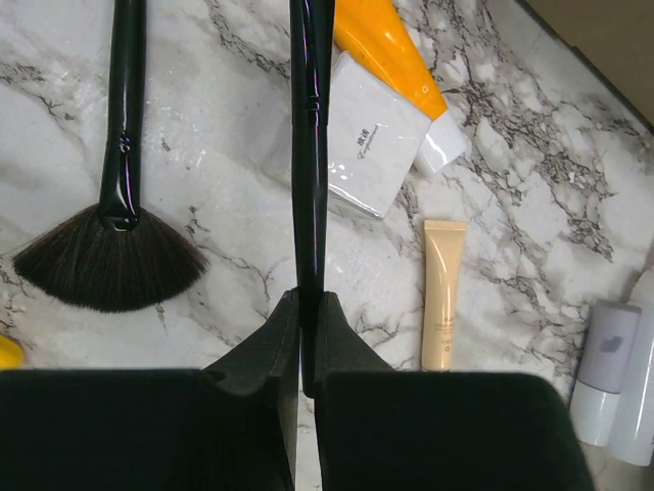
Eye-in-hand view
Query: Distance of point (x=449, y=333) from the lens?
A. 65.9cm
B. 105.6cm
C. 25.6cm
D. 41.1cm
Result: C. 25.6cm
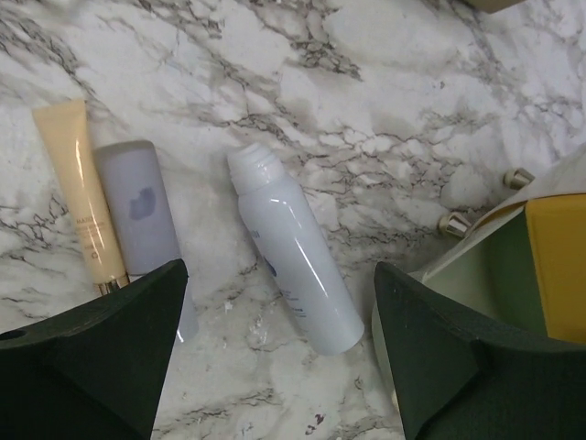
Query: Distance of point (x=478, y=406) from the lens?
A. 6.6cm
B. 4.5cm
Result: A. 6.6cm
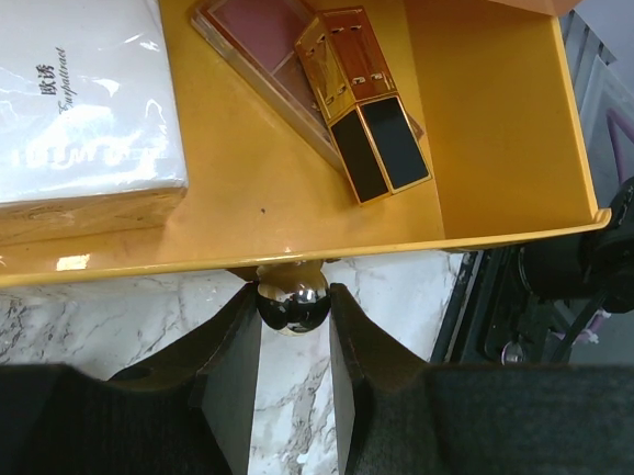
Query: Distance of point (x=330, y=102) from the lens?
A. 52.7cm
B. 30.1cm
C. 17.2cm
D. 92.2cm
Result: C. 17.2cm
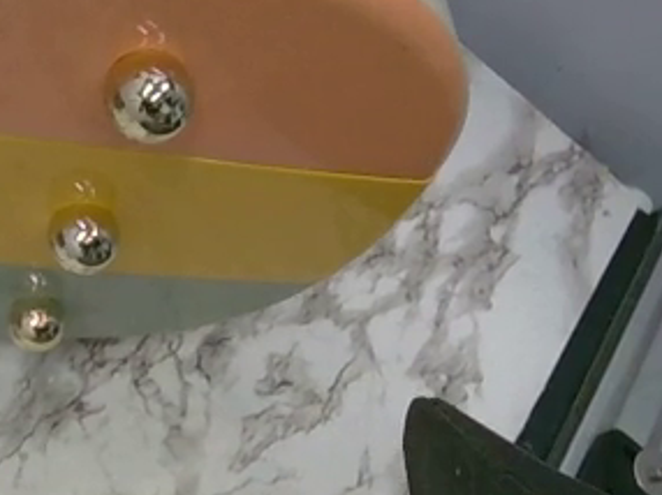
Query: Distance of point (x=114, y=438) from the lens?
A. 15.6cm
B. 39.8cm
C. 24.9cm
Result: B. 39.8cm
